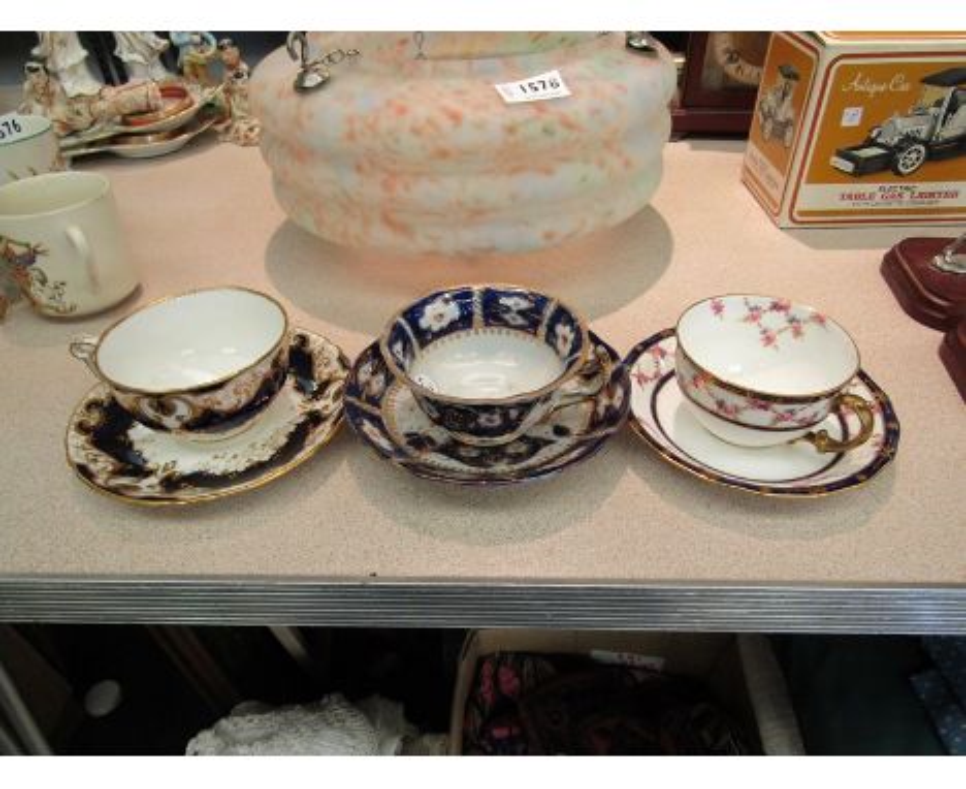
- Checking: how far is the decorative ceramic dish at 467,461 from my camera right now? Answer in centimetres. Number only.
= 51.1
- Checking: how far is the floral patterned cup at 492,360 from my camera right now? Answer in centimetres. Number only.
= 56.2
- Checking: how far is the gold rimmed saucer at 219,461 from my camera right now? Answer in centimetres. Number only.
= 52.6
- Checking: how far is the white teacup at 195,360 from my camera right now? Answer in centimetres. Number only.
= 57.8
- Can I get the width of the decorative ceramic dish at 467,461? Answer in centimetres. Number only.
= 12.5
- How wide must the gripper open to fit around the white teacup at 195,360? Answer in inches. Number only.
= 4.1
